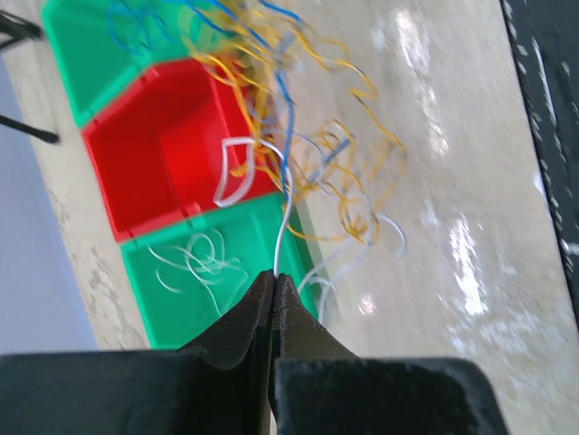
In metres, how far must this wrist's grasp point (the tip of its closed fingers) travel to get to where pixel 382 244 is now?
0.15

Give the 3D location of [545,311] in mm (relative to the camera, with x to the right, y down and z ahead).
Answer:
(160, 58, 224)

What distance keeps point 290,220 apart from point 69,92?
0.25 metres

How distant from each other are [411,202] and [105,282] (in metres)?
0.51

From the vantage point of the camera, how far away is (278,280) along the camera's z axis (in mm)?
131

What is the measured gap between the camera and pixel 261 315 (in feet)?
0.32

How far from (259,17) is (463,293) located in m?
0.27

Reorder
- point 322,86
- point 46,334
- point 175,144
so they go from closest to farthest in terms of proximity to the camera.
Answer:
point 322,86
point 175,144
point 46,334

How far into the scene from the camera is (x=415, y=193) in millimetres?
254

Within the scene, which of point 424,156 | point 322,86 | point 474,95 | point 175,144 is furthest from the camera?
point 175,144

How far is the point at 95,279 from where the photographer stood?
581 mm

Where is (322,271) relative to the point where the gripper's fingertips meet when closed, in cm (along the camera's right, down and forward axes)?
(3.2, 2.1, 16.7)

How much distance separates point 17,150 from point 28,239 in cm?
16.1

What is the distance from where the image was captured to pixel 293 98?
29.4cm

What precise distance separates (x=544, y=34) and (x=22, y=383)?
0.26m

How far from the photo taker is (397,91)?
0.25 meters

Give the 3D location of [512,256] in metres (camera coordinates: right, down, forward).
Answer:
(0.142, 0.023, 0.228)

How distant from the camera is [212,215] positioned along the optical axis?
275mm

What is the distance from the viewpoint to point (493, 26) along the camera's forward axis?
0.21 m

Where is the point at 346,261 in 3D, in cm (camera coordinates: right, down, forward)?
(4.3, 3.5, 30.0)

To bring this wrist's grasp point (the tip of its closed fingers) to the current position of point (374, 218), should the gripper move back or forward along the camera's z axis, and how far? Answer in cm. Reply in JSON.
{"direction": "forward", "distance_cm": 12.9}

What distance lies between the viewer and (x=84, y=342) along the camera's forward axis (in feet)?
2.13

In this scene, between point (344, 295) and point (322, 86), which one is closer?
point (322, 86)

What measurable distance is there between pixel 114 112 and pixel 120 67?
10.6cm

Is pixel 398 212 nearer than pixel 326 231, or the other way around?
pixel 398 212

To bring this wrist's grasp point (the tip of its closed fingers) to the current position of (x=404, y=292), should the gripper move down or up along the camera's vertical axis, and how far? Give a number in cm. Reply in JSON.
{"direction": "down", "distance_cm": 3.2}

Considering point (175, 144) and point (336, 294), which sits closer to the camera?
point (336, 294)
